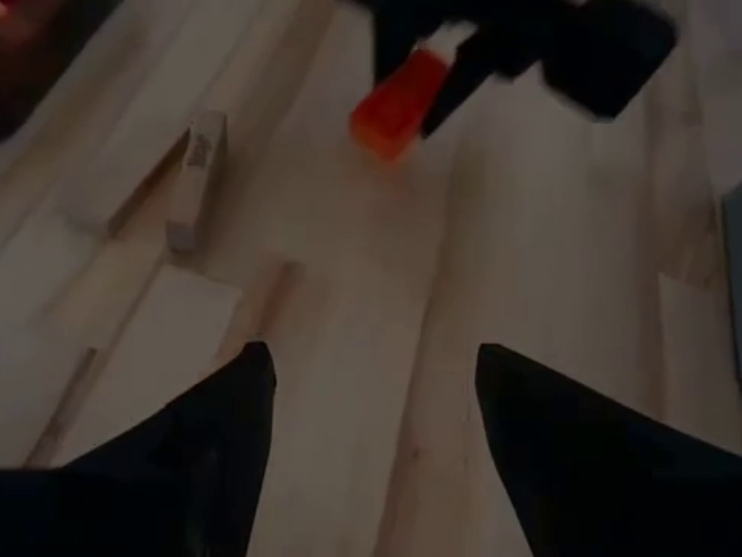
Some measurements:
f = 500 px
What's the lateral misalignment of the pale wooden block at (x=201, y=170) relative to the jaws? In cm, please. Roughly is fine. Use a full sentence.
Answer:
Lining my fingers up with the pale wooden block at (x=201, y=170) takes a sideways move of 8 centimeters to the left.
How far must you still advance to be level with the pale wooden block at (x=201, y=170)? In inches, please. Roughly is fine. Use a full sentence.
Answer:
The axial distance from the jaws to the pale wooden block at (x=201, y=170) is 6 inches.
